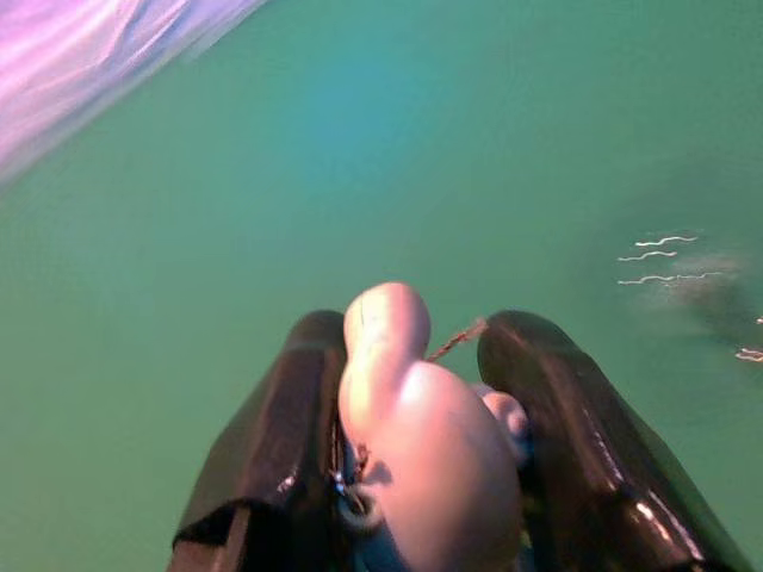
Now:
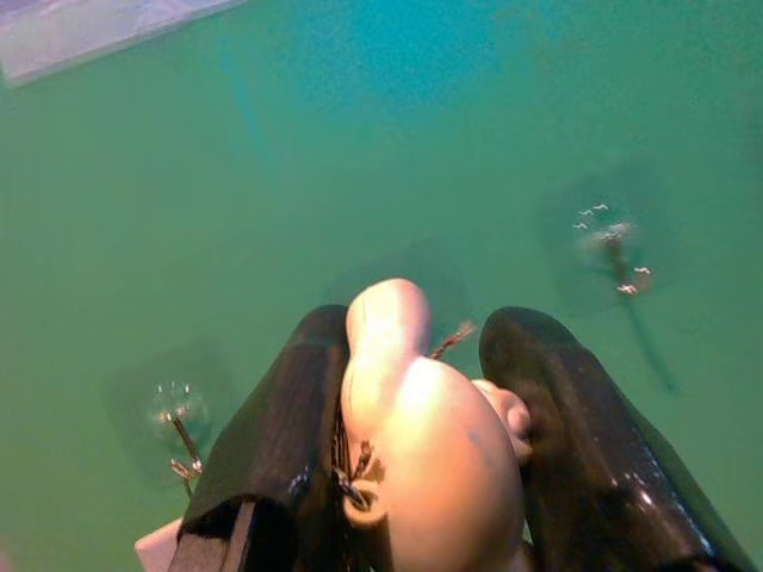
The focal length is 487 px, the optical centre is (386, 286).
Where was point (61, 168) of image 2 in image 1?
out of view
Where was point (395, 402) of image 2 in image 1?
moved
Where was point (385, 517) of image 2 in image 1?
moved
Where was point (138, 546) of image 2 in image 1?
out of view
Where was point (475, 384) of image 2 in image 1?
on the gripper
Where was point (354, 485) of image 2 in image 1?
moved
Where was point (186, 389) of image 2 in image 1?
out of view
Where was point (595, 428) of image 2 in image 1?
on the gripper
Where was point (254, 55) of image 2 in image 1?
[103, 129]
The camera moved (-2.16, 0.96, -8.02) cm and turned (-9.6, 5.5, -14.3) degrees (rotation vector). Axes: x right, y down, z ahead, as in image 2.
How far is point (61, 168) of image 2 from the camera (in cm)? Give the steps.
In image 1: out of view, so can't triangulate
Estimated depth ≈ 20.0 cm
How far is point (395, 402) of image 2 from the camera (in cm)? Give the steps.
In image 1: it moved, so can't triangulate
Estimated depth ≈ 6.3 cm
